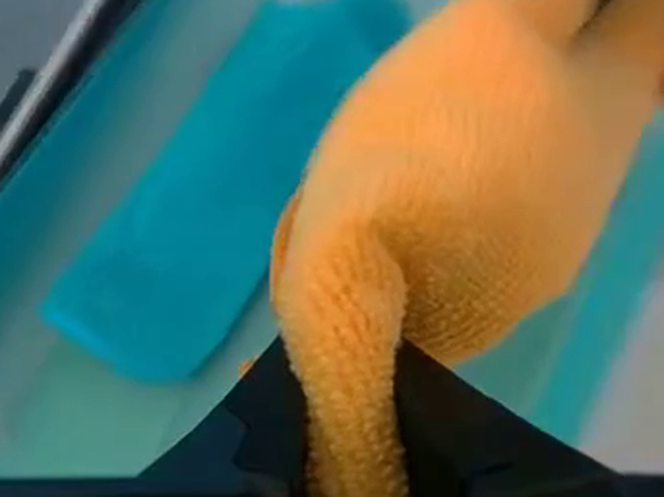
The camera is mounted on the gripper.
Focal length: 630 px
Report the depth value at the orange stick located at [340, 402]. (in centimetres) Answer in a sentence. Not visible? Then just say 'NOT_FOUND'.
NOT_FOUND
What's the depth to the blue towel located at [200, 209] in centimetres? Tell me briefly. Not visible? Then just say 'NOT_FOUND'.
23.0 cm from the camera.
